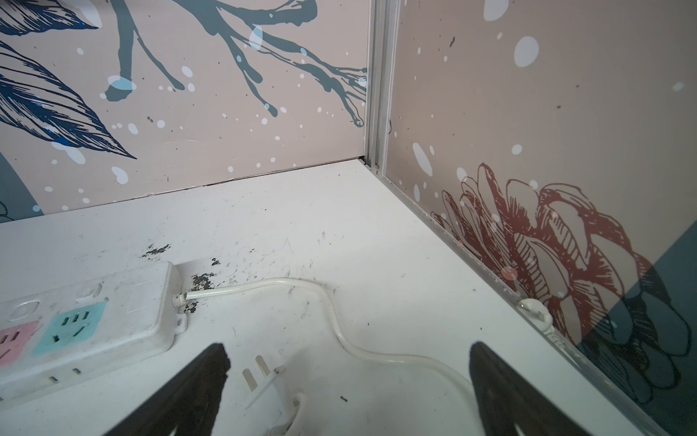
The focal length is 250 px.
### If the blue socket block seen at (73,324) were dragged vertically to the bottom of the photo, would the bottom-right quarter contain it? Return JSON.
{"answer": "no"}

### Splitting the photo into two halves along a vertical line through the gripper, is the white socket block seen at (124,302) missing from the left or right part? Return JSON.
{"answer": "right"}

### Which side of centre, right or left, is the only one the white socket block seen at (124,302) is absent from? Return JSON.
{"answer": "right"}

